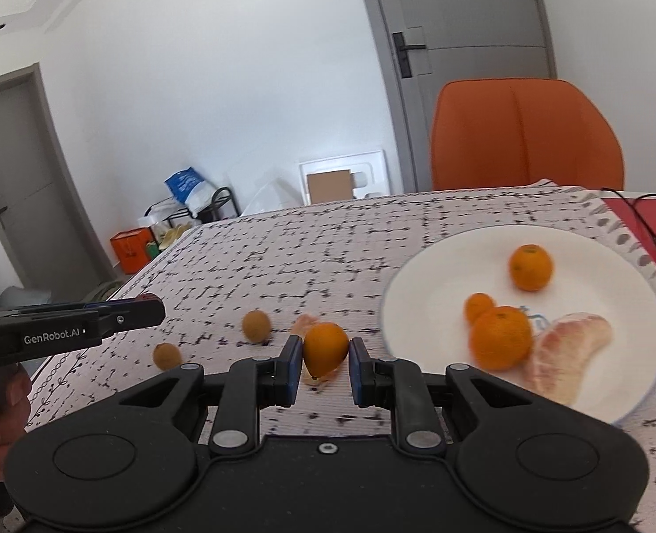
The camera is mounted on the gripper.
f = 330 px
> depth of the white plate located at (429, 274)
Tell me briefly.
It's about 25.2 cm away.
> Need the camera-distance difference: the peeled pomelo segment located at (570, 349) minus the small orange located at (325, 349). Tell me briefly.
Roughly 3.1 cm farther from the camera.
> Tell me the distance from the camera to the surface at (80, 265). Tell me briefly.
It's 215.8 cm away.
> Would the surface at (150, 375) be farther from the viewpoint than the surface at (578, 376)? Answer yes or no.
yes
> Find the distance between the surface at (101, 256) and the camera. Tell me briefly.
That's 227.9 cm.
